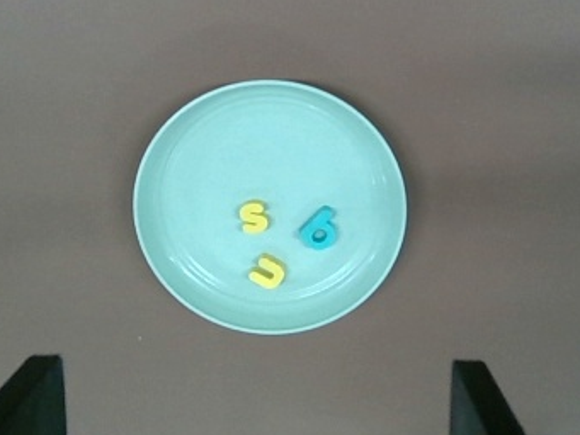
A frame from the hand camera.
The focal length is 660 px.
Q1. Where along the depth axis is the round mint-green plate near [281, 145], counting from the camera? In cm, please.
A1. 48.3 centimetres.

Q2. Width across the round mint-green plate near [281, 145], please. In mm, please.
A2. 197 millimetres.

